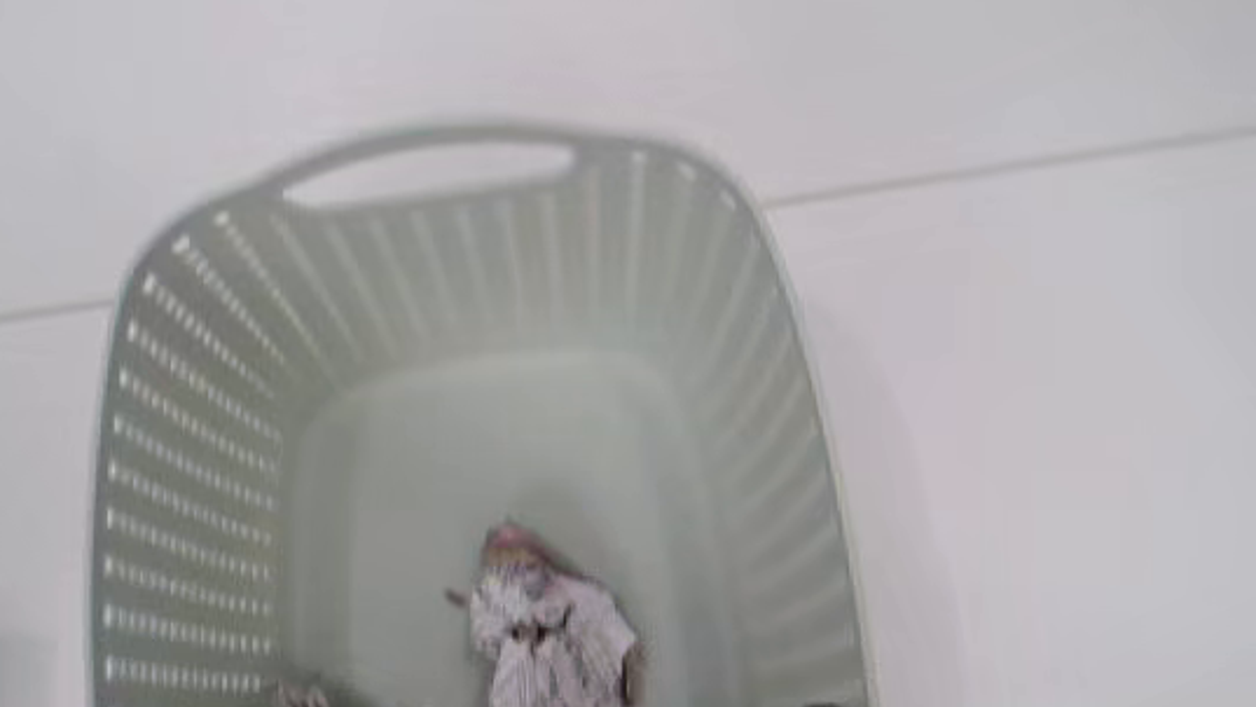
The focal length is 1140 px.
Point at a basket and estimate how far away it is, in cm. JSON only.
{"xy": [354, 382], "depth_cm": 34.0}
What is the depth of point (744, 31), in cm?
36.0
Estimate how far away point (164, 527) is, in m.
0.275
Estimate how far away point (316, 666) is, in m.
0.323
